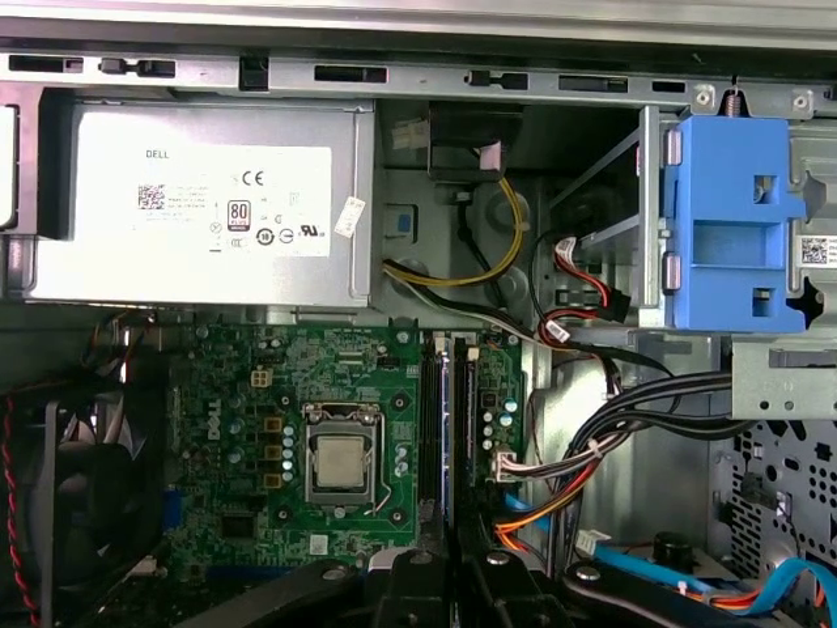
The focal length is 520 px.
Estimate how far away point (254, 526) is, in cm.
33.8
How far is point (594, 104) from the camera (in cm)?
19.7
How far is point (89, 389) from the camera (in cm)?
22.8
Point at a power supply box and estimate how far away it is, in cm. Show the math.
Position in the image: (207, 202)
Edges: (69, 197), (370, 205)
Apparent size = sqrt((370 - 69)^2 + (205 - 197)^2) = 301 px
Physical size: about 11.6 cm
Distance from the camera = focal length * physical size / apparent size = 520 * 11.6 / 301 = 20.0 cm
